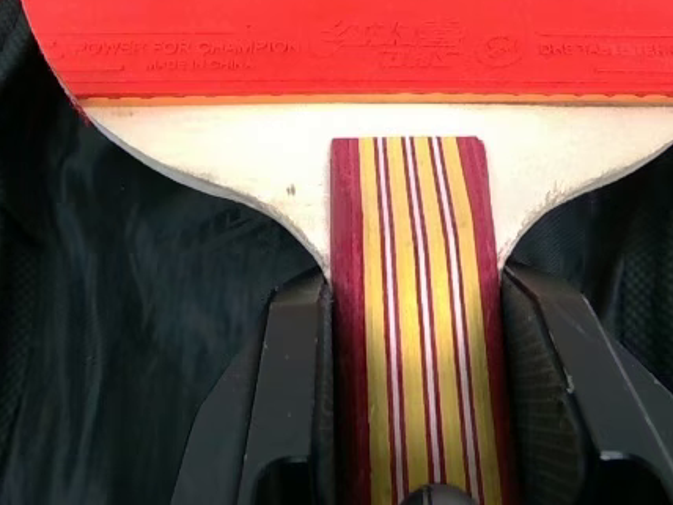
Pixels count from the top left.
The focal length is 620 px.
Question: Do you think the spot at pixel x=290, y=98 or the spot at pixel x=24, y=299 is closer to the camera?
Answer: the spot at pixel x=290, y=98

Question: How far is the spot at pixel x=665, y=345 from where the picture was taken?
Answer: 11.8cm

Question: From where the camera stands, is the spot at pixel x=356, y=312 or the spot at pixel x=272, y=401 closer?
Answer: the spot at pixel x=272, y=401

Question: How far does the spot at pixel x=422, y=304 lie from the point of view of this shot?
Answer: 8.3cm

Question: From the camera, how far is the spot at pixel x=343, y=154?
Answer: 9.9cm

